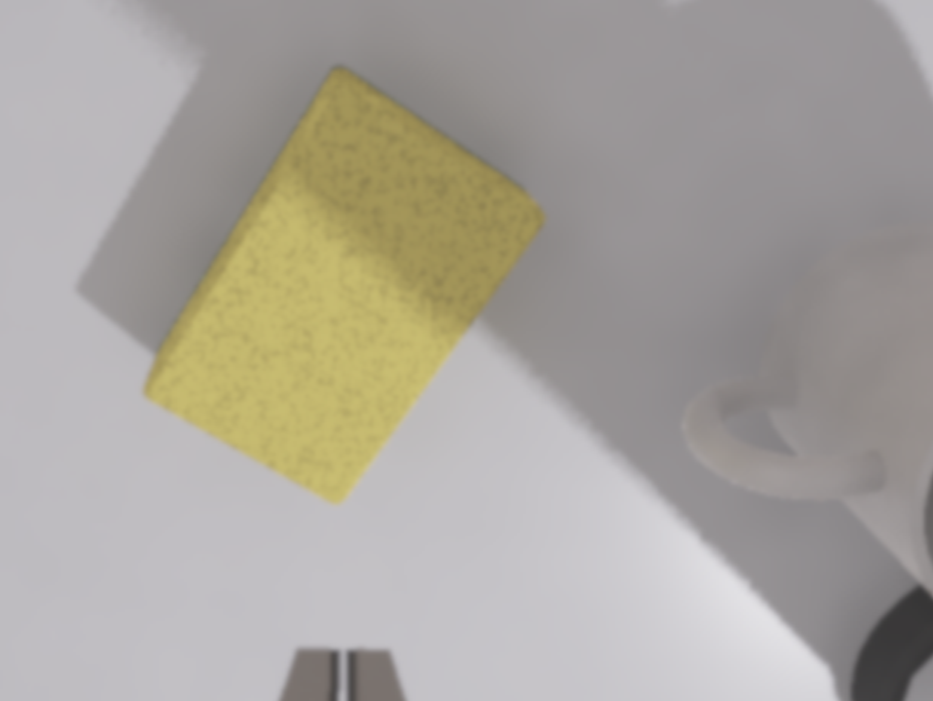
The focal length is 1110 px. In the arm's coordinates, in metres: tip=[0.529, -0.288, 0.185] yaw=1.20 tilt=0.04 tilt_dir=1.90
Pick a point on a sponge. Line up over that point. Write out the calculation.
Sponge: at (341, 289)
Spot straight below the gripper: (327, 288)
Error right in the picture ≈ 0.003 m
Error up in the picture ≈ 0.000 m
Picture right, in the arm's axes = (cos(yaw), sin(yaw)) = (cos(1.20), sin(1.20)) = (0.362, 0.932)
Picture up, in the arm's axes = (-sin(yaw), cos(yaw)) = (-0.932, 0.362)
Move = error right × picture right + error up × picture up = 0.003 × (0.362, 0.932) + 0.000 × (-0.932, 0.362) = (0.001, 0.003) m
New position = tip + move = (0.529, -0.288) + (0.001, 0.003) = (0.530, -0.285) m
Distance to move = √(0.001² + 0.003²) = 0.003 m
Already lined up (within 0.02 m)? 0.003 < 0.02, so yes
